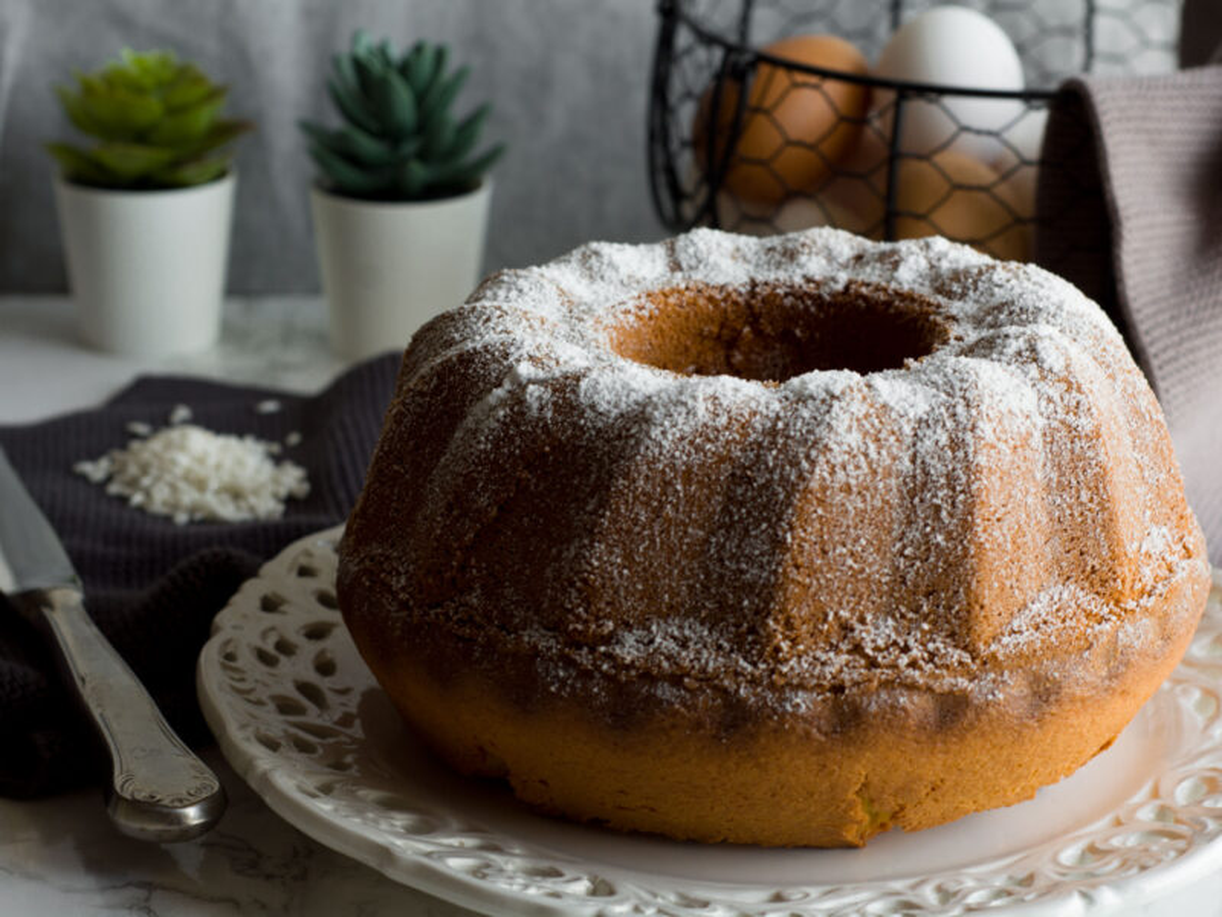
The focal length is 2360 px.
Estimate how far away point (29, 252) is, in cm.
104.7
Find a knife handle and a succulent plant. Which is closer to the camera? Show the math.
Knife handle: at (132, 732), depth ≈ 59.0 cm
Succulent plant: at (399, 126), depth ≈ 93.5 cm
Comparison: 59.0 < 93.5
Answer: knife handle
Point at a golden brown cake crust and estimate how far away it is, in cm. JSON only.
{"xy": [773, 537], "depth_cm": 55.5}
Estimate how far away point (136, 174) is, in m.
0.94
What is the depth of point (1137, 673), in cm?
57.8
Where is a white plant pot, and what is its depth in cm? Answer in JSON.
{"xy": [147, 265], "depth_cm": 95.2}
